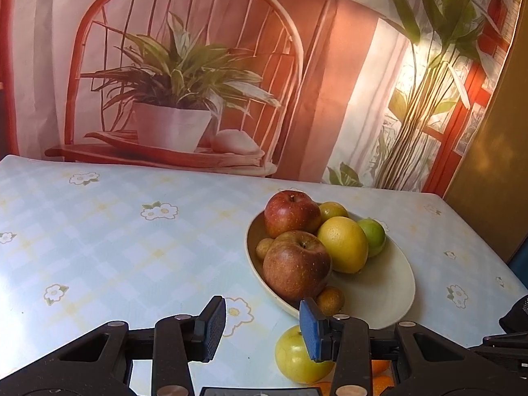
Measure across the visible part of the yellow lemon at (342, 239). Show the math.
True size ~ 6.3 cm
Endpoints: (332, 217), (358, 271)
Size in the image = sqrt((358 - 332)**2 + (271 - 217)**2) = 60 px
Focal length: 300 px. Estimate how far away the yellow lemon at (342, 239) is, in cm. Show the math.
Distance = focal length * true size / size in the image = 300 * 6.3 / 60 = 31.5 cm
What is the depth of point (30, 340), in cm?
18.3
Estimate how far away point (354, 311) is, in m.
0.290
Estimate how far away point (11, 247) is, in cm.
24.7
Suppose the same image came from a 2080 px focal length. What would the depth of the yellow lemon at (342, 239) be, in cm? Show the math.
Distance = focal length * true size / size in the image = 2080 * 6.3 / 60 = 218.4 cm
